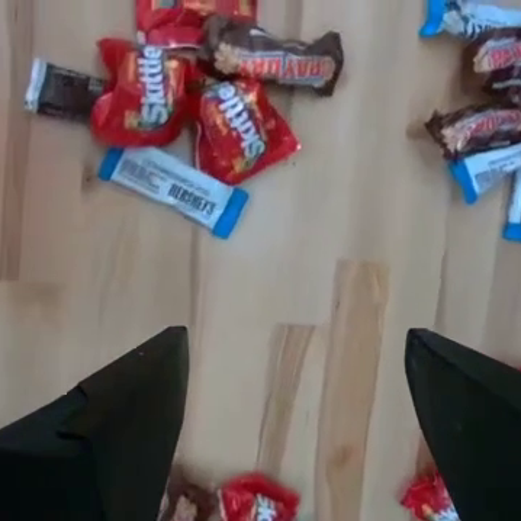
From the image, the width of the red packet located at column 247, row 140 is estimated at 55 mm.
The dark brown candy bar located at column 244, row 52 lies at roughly 289 mm from the camera.
